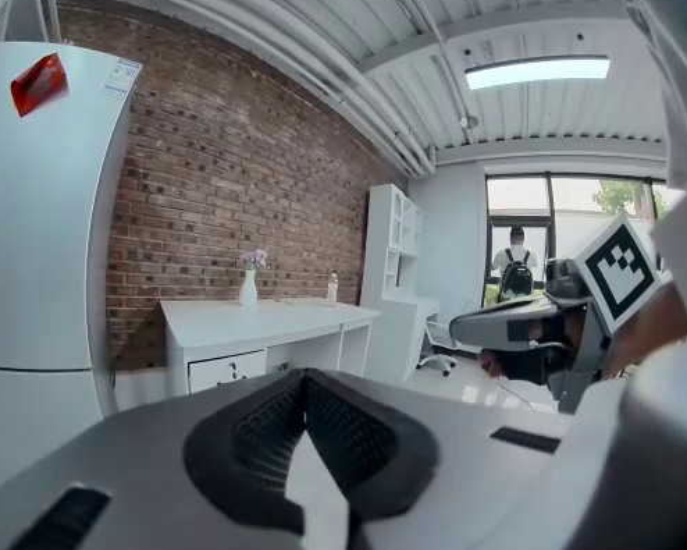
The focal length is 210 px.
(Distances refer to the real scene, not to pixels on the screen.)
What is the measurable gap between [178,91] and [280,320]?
140.0 cm

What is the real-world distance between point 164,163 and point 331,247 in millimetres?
1401

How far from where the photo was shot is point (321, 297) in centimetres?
182.9

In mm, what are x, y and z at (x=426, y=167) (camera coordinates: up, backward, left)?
(1544, -2849, -1251)

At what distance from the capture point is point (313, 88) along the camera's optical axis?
145.0 centimetres

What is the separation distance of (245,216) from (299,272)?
601mm

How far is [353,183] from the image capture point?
2049 mm

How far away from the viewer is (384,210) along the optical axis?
209.5 cm

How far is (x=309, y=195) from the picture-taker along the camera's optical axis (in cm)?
158.8

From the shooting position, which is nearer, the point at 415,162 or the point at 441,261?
the point at 415,162

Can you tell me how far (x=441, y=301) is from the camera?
2.912m

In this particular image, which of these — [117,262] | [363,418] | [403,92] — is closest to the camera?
[363,418]

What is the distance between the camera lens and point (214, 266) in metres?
1.056

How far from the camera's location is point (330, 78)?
1334 millimetres

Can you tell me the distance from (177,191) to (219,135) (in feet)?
1.429

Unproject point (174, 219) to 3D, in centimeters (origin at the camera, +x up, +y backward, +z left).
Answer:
(29.0, -84.5, 86.1)

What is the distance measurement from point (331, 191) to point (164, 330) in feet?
5.398

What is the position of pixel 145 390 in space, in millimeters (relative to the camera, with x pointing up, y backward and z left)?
(-636, -726, 1010)

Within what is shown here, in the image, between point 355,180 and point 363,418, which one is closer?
point 363,418

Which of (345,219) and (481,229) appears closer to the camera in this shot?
(345,219)

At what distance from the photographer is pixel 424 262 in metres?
3.060

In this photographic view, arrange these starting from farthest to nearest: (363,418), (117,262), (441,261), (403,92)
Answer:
1. (441,261)
2. (403,92)
3. (117,262)
4. (363,418)

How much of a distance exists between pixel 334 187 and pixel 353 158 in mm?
514
